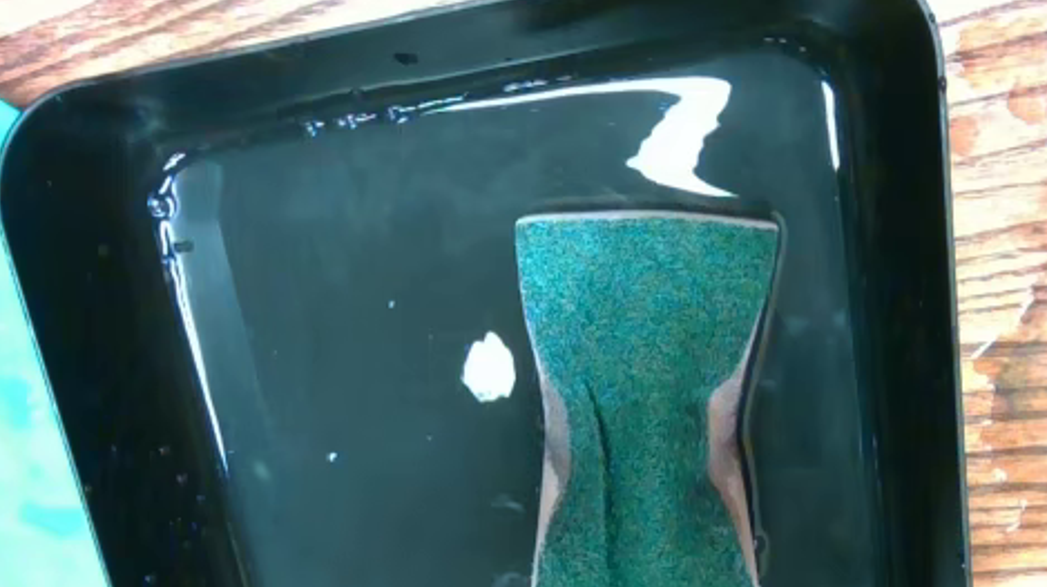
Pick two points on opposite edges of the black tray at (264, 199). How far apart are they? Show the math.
Real size ~ 18.9 cm
Edge pixels: (56, 395), (956, 386)
Size in pixels = sqrt((956 - 56)**2 + (395 - 386)**2) = 900 px
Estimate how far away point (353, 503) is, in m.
0.20
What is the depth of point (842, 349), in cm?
17.6
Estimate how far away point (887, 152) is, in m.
0.15
